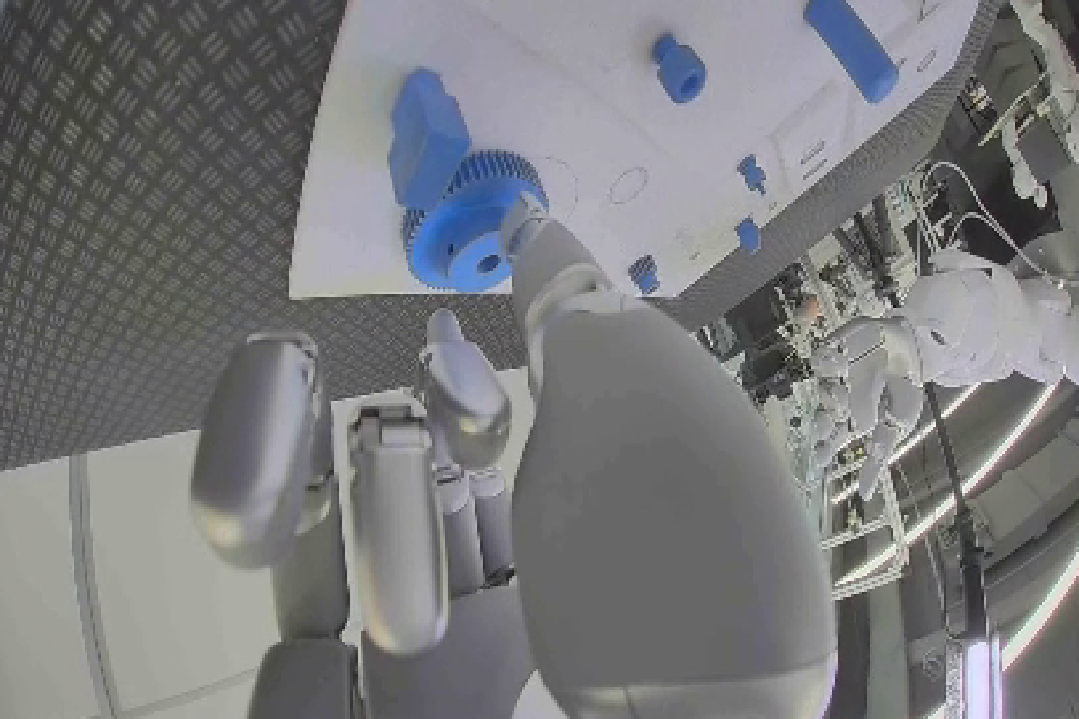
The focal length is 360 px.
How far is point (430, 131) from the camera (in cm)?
7.1
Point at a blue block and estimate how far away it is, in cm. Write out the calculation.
Pixel: (430, 139)
Edges: (423, 208), (437, 76)
Size in pixels = sqrt((437 - 423)^2 + (208 - 76)^2) = 133 px
Physical size ≈ 2.9 cm
Depth = focal length * physical size / size in pixels = 360 * 2.9 / 133 = 7.8 cm
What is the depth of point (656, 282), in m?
0.266
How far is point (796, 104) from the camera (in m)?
0.159
